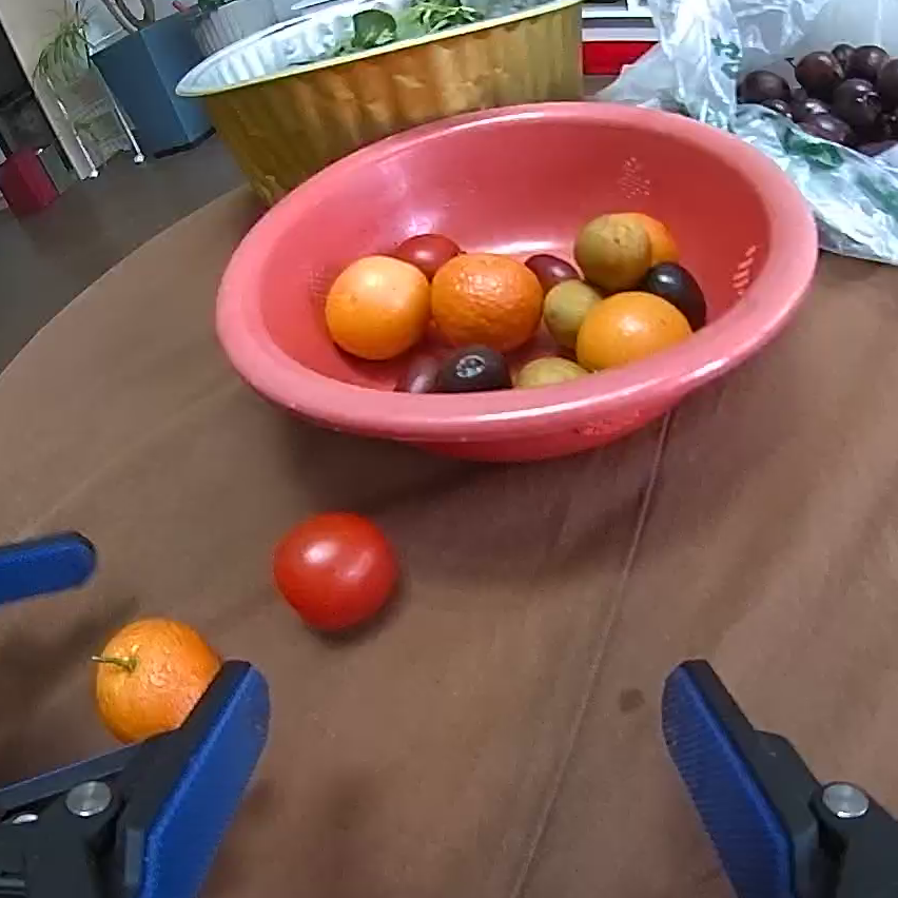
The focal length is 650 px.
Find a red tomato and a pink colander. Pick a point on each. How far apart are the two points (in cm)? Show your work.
Red tomato: pixel (333, 566), depth ≈ 16.2 cm
Pink colander: pixel (509, 180), depth ≈ 25.5 cm
Offset across the image ≈ 16.4 cm
Depth offset = 25.5 − 16.2 = 9.3 cm
Total distance = √(offset across the image² + depth offset²) = √(16.4² + 9.3²) = 18.9 cm
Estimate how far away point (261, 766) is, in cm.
15.7
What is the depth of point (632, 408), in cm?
13.4
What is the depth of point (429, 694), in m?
0.16
